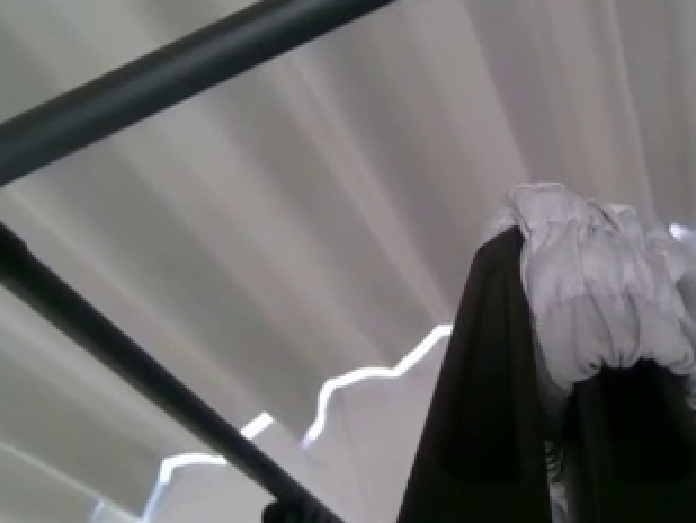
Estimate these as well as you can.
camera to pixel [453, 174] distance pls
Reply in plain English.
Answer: It's about 1.24 meters away.
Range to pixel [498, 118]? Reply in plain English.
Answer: Estimated at 1.17 meters.
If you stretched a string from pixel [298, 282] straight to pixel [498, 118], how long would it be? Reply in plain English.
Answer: I'd say 0.46 meters.
